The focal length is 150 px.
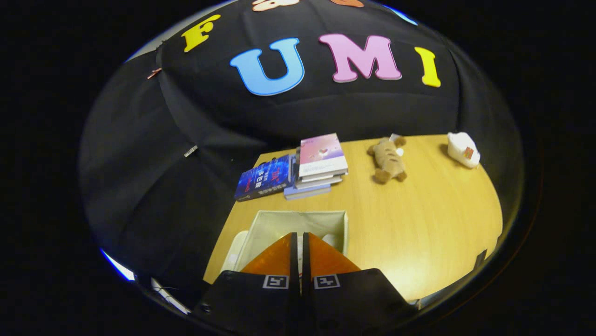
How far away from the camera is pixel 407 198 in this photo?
0.397 m

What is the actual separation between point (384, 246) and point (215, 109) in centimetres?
98.2

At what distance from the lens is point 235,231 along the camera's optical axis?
444 millimetres

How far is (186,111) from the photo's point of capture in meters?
0.631

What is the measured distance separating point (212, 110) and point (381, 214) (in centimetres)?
94.4

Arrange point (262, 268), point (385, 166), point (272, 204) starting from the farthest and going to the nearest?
1. point (272, 204)
2. point (385, 166)
3. point (262, 268)

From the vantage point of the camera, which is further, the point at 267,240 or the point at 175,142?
the point at 175,142

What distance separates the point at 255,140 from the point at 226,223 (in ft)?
1.755

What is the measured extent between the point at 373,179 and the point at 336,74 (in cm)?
52.4

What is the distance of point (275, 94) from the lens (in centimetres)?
60.7

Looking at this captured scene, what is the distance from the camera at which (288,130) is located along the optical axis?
0.746 meters

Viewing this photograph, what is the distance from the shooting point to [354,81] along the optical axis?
20.93 inches

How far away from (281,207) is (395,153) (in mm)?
466

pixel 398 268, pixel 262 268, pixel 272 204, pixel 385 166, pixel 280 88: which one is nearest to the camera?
pixel 262 268

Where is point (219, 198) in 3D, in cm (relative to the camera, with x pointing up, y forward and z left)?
(-17.0, 83.1, 51.4)

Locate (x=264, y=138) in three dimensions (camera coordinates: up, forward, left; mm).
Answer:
(221, 791, 206)

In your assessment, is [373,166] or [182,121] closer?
[373,166]

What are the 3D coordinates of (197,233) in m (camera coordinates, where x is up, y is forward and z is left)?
(-0.366, 0.616, 0.566)

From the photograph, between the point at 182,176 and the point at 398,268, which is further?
the point at 182,176

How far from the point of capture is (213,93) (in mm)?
588

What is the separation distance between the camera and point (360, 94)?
1.883 ft

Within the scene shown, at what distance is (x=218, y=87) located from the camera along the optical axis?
1.861ft

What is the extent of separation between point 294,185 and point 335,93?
19.39 inches
